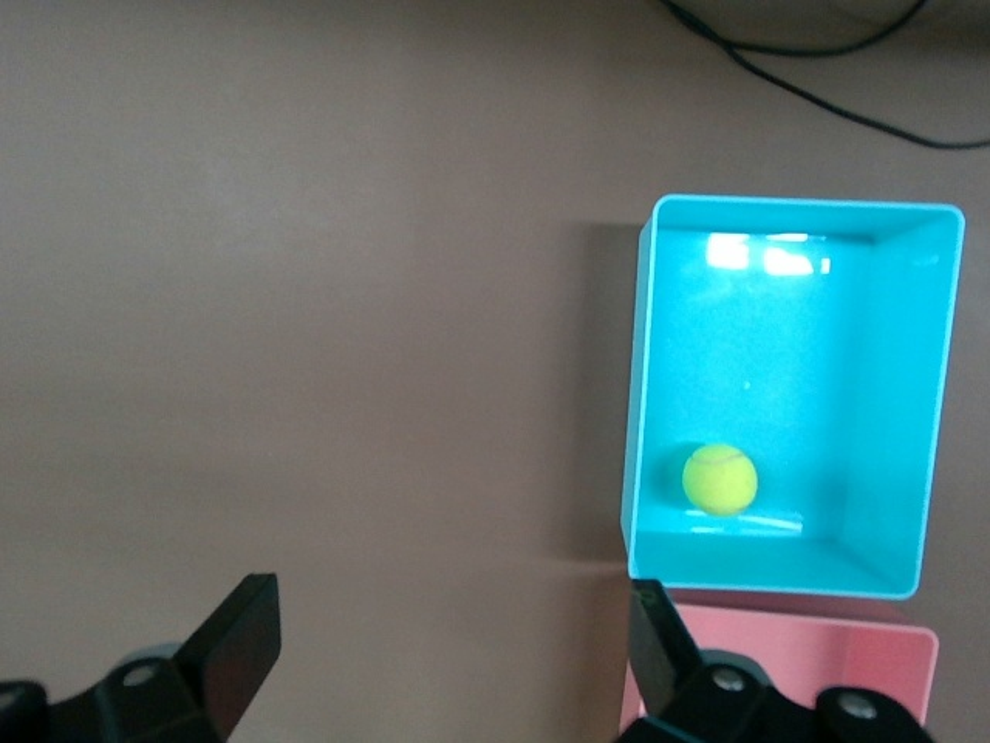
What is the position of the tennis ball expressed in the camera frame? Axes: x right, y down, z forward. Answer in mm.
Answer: [197, 94, 532]
